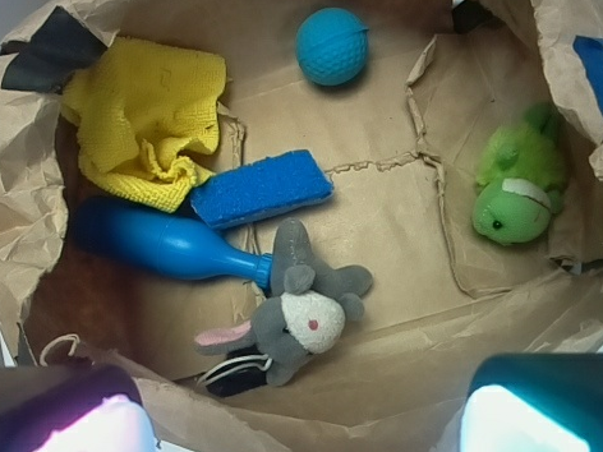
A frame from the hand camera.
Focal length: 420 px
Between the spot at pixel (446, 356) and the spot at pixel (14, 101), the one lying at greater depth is the spot at pixel (446, 356).
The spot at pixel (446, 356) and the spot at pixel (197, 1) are 22 centimeters apart.
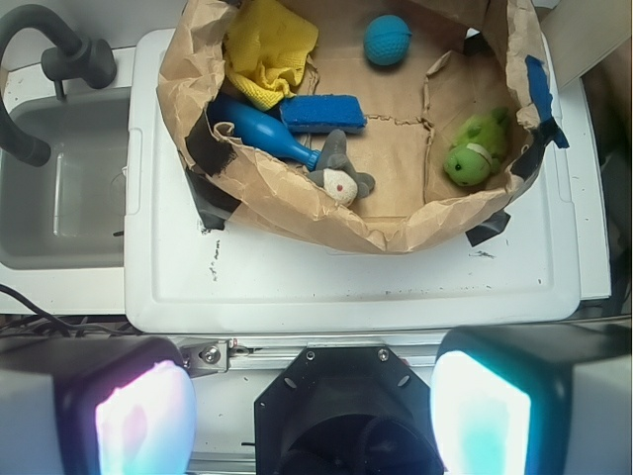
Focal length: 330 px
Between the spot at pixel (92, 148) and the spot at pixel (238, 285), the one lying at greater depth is the spot at pixel (92, 148).
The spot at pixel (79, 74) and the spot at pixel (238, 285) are 27 centimeters apart.
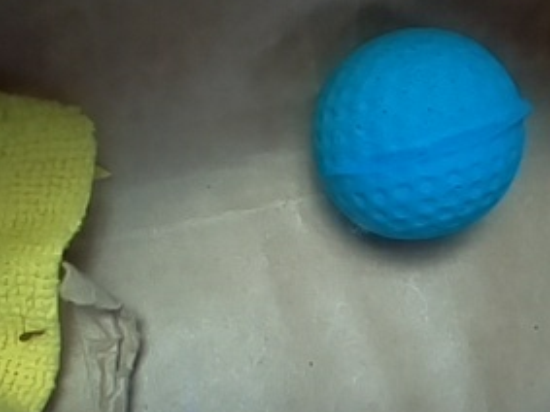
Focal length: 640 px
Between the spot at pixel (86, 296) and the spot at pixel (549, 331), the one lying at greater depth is the spot at pixel (549, 331).
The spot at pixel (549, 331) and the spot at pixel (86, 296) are 10 centimeters apart.
